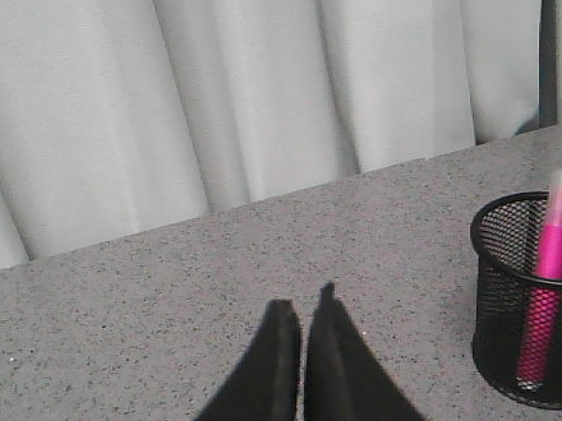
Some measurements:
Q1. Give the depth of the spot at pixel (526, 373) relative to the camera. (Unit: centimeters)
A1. 37.1 cm

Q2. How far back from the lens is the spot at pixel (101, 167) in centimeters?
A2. 54.8 cm

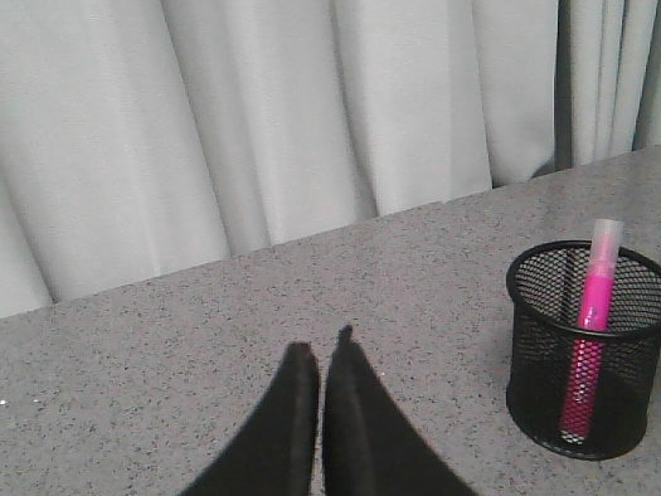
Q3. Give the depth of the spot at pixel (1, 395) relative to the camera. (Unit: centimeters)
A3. 45.9 cm

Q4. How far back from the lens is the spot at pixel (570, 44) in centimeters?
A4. 63.5 cm

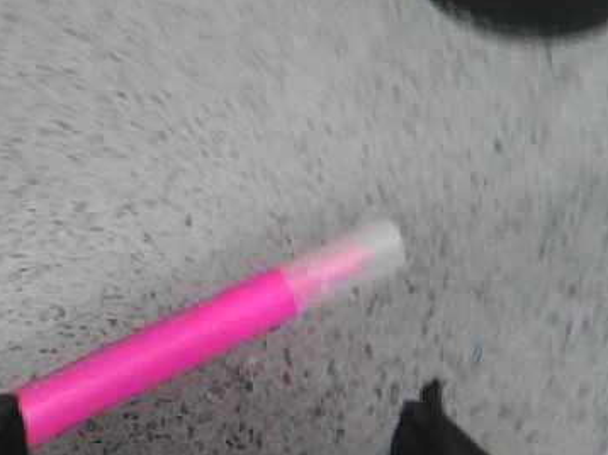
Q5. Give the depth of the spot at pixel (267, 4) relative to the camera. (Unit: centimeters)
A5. 28.5 cm

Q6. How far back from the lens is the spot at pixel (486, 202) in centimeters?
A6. 26.0 cm

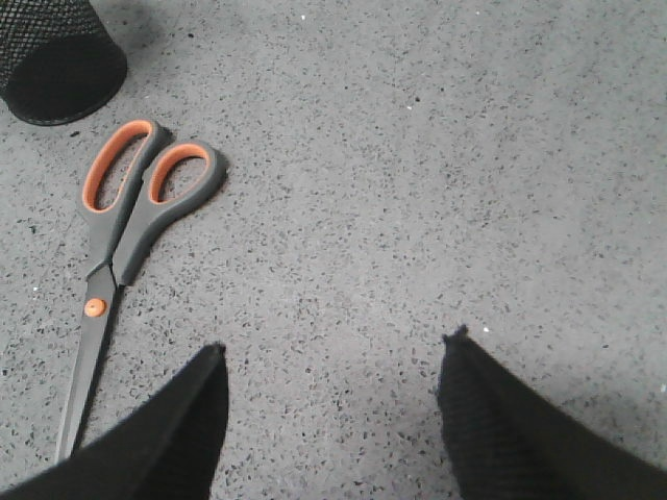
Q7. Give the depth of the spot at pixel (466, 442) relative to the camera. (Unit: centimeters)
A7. 10.0 cm

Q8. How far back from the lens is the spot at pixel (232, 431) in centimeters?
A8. 23.2 cm

